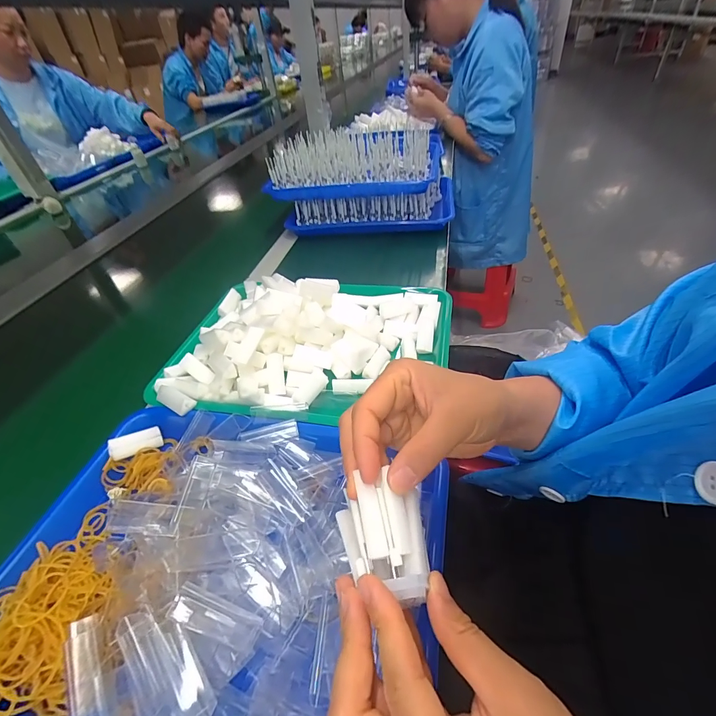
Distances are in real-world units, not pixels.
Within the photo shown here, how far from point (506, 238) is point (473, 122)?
441mm

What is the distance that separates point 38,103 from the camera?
1607 millimetres

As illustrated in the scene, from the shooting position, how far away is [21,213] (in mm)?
1160

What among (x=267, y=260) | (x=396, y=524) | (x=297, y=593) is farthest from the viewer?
(x=267, y=260)

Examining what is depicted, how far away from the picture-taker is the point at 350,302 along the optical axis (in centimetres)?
50.1

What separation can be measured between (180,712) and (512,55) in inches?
55.26

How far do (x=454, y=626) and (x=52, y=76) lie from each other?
245.8cm

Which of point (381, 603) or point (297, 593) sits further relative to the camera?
point (297, 593)

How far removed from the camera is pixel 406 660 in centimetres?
14.7

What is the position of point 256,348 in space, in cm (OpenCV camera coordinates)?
(-11.5, -1.1, 41.6)

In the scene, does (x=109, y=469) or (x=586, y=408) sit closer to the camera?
(x=586, y=408)

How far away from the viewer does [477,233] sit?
4.523ft

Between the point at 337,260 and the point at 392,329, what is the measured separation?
39.0 cm

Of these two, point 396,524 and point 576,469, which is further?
point 576,469

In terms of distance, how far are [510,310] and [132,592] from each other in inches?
66.41

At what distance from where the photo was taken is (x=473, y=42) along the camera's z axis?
96.9 cm

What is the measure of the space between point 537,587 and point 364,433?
0.783 ft

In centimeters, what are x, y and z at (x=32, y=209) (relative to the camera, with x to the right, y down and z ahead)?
(-103.9, -47.3, 117.3)

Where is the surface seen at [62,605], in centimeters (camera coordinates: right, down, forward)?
(-20.4, 17.0, 25.3)

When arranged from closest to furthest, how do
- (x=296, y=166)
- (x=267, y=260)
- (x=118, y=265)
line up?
1. (x=296, y=166)
2. (x=267, y=260)
3. (x=118, y=265)

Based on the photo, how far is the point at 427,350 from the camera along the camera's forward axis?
44.1 cm

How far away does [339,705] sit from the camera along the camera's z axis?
0.481 ft

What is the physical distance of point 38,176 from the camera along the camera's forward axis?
116.1 cm
